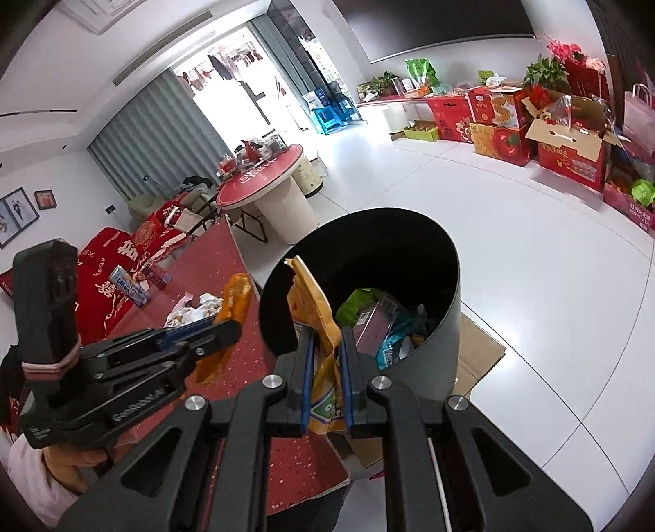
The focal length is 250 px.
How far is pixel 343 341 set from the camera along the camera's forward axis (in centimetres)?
10.3

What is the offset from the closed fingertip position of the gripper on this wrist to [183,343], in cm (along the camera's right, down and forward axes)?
(-8.5, 0.7, 0.1)

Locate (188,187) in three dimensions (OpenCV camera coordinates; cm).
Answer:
(-178.6, -109.8, 286.6)

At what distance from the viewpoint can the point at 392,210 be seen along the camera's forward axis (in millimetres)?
280

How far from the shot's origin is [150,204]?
2.606 meters

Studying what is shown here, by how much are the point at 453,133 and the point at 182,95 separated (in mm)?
3423

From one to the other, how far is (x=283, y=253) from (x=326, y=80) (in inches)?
109.98

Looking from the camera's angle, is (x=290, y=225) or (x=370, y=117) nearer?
(x=290, y=225)

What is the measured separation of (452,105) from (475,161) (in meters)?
0.446

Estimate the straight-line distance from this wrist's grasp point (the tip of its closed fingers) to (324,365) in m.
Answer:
0.027

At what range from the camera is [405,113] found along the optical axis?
1.854 metres

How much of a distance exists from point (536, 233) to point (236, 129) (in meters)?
3.956

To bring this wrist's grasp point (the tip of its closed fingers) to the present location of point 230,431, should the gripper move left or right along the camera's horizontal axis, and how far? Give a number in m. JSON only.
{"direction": "left", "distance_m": 0.026}

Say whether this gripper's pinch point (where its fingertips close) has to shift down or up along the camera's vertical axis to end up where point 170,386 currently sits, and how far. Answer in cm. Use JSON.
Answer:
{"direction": "down", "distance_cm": 2.2}

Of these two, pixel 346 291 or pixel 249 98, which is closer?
pixel 346 291

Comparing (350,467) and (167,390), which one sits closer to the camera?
(167,390)

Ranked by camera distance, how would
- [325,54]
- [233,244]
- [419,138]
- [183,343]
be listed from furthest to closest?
1. [325,54]
2. [419,138]
3. [233,244]
4. [183,343]

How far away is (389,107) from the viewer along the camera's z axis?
186.7cm

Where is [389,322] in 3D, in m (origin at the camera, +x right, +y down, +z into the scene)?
(0.088, 0.070, 0.326)

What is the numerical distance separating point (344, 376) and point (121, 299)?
5.815 ft

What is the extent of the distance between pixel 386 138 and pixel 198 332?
7.819 ft

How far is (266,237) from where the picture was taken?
1748 mm

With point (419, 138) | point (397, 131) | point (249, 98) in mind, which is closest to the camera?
point (419, 138)

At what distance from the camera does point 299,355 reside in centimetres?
9.4

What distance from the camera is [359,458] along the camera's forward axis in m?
0.329

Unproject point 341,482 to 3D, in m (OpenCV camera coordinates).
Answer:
(0.013, 0.156, 0.136)

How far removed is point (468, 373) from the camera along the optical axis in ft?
1.120
